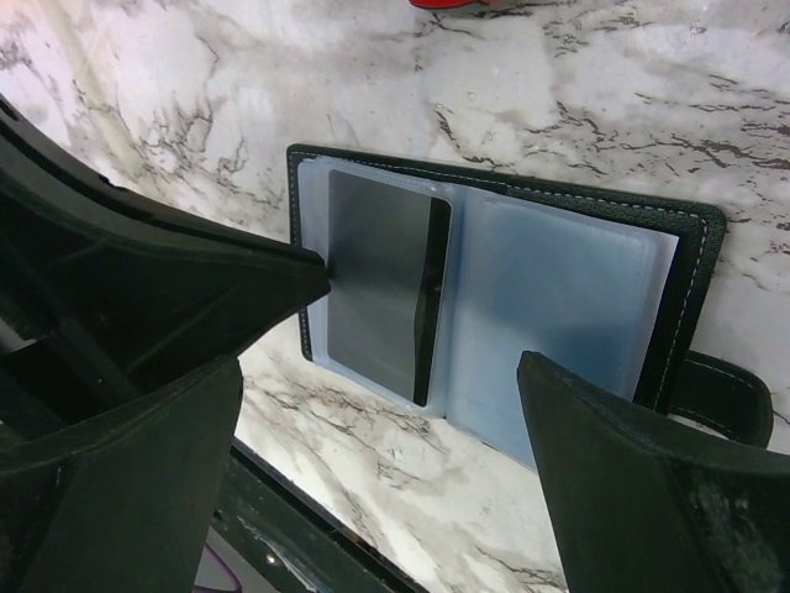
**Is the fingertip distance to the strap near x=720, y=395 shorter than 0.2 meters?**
yep

